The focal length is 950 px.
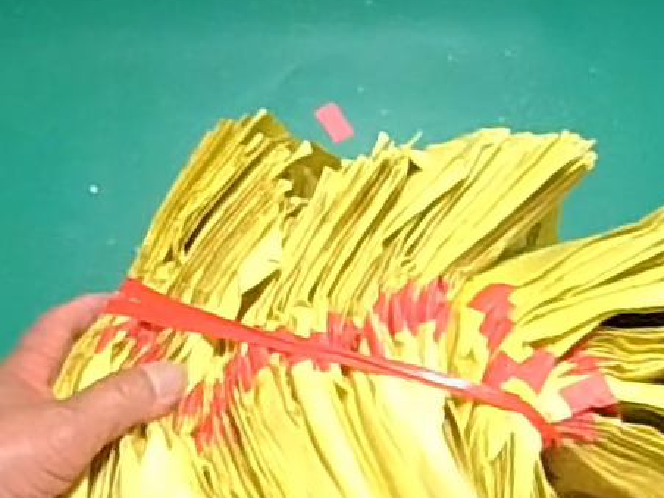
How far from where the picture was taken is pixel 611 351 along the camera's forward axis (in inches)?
15.35

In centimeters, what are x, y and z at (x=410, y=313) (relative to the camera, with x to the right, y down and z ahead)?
(3.2, 2.6, 39.4)

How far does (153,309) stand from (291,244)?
72 millimetres

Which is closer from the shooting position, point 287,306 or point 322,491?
point 322,491

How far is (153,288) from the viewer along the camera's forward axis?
42.9 centimetres

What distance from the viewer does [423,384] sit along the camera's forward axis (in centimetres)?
38.2

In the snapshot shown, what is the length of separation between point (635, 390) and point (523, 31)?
0.279m

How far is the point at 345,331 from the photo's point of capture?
391 mm

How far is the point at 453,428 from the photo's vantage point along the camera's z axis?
14.72 inches

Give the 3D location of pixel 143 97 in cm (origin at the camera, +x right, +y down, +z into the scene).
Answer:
(-11.4, -9.2, 57.3)

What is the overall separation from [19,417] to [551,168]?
0.779 ft

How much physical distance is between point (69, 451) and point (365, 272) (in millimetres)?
137

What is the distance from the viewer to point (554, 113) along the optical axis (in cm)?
57.4

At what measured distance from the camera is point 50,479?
14.30 inches

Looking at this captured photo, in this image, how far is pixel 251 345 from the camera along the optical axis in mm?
397

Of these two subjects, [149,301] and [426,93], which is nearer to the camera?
[149,301]

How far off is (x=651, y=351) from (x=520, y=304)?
0.056 metres

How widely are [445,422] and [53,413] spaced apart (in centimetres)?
15.3

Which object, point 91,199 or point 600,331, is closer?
point 600,331

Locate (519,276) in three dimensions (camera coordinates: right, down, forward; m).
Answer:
(0.079, 0.012, 0.402)

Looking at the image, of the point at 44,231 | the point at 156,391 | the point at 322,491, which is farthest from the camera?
the point at 44,231

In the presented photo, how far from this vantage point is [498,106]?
1.876ft

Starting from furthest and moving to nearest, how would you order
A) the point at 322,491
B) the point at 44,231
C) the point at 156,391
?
1. the point at 44,231
2. the point at 156,391
3. the point at 322,491
